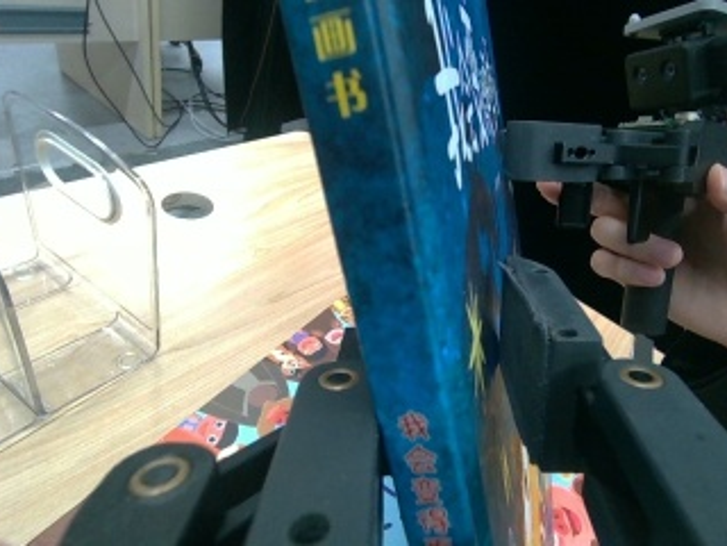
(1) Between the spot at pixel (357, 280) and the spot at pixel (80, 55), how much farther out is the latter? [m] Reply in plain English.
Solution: The gap is 1.752 metres.
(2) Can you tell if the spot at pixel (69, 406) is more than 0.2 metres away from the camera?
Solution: Yes.
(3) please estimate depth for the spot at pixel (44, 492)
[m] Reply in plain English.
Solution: 0.294 metres, roughly.
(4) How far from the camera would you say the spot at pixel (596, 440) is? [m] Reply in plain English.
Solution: It's roughly 0.071 metres from the lens.
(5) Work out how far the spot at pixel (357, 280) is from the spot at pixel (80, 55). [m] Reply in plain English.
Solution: My estimate is 2.145 metres.
